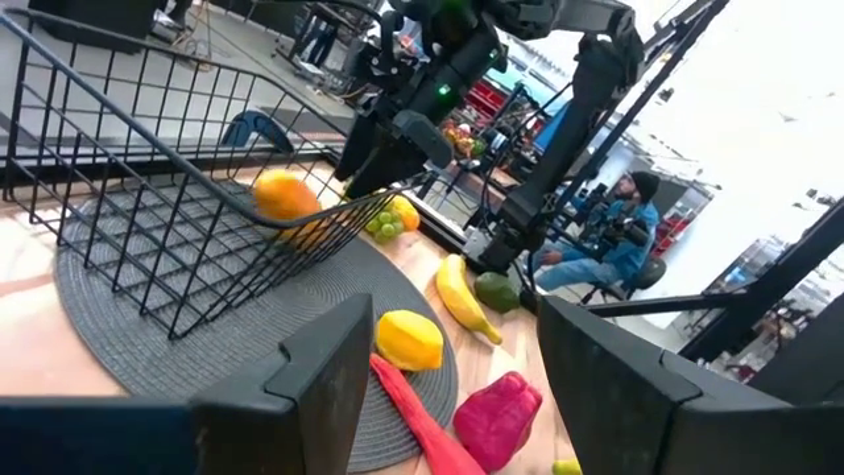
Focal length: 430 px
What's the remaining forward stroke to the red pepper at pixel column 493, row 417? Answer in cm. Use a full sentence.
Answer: In the gripper's forward direction, the gap from the tips to the red pepper at pixel column 493, row 417 measures 19.1cm.
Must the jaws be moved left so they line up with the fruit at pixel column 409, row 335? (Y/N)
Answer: Y
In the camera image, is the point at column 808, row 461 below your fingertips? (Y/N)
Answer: Y.
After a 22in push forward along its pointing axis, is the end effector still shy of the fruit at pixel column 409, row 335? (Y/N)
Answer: N
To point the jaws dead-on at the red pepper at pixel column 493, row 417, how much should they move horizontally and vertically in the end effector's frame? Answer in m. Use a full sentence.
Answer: The in-plane displacement from the gripper axis to the red pepper at pixel column 493, row 417 amounts to 0.048m to the right and 0.207m down.
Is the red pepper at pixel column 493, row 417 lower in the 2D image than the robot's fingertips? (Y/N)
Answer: Y.
